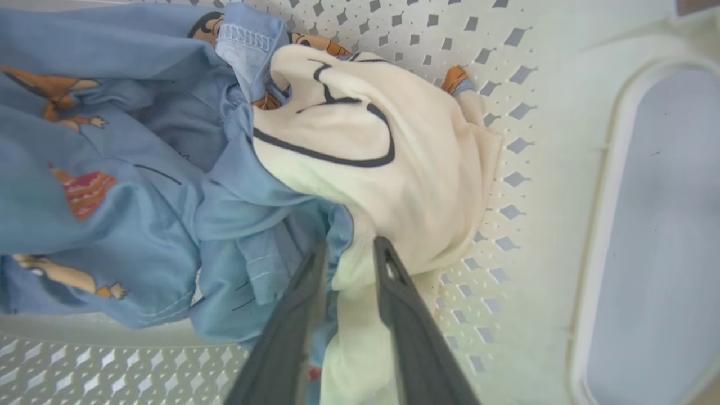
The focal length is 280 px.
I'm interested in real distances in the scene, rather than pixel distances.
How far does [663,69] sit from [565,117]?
24 millimetres

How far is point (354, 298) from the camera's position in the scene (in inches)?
4.97

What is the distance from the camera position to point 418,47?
0.117 m

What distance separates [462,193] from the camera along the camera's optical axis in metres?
0.103

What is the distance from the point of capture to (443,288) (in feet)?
0.409

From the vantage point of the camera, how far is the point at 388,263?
83mm

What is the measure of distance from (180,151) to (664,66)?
17.6cm

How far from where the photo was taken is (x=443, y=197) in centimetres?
10.0

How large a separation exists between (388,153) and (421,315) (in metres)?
0.050

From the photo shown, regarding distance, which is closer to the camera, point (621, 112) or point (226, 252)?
point (621, 112)

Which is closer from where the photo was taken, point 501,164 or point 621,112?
point 621,112

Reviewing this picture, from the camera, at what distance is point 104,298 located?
9.5 cm

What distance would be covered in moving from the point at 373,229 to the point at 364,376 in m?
0.066

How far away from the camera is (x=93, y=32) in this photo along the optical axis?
0.325ft

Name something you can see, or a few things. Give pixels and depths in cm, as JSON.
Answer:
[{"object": "clothes", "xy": [185, 185], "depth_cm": 10.3}, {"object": "basket", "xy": [540, 169], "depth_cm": 9.1}]

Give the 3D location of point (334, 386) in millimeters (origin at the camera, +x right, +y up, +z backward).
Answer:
(-10, -79, -114)

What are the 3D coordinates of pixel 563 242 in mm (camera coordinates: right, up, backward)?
(63, -14, -85)
